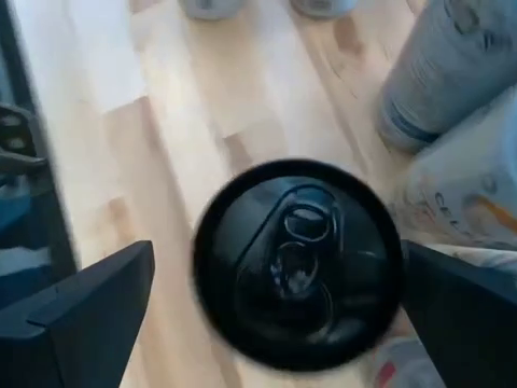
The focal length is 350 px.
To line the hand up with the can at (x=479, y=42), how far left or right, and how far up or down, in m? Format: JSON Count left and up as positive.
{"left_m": -0.070, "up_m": 0.062}
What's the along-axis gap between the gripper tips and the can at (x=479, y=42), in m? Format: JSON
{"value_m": 0.032}
